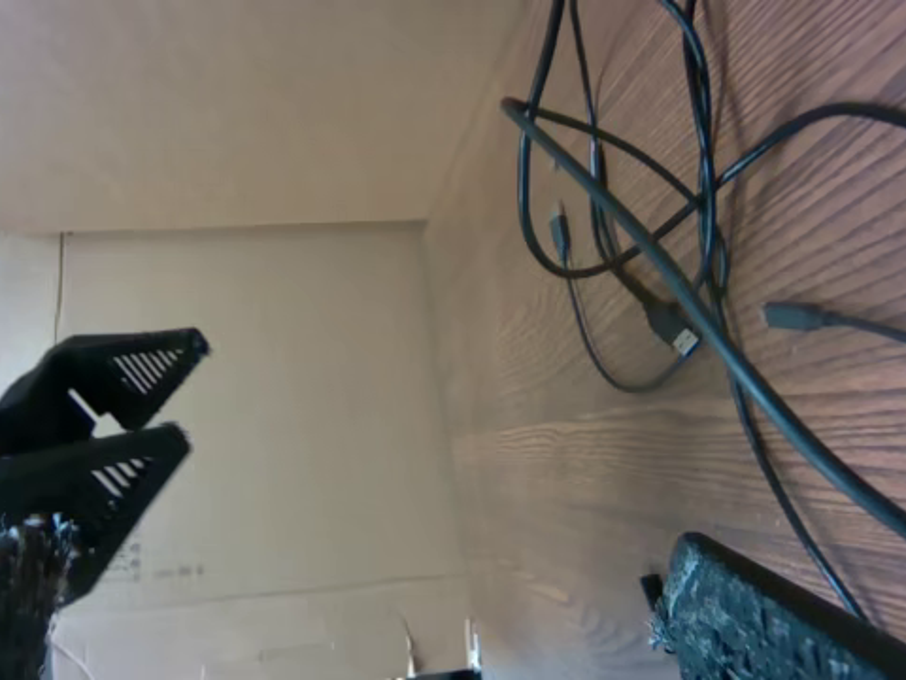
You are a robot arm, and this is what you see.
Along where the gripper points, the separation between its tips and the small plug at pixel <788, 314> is nineteen centimetres.
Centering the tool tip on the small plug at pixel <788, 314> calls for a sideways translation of nineteen centimetres right.
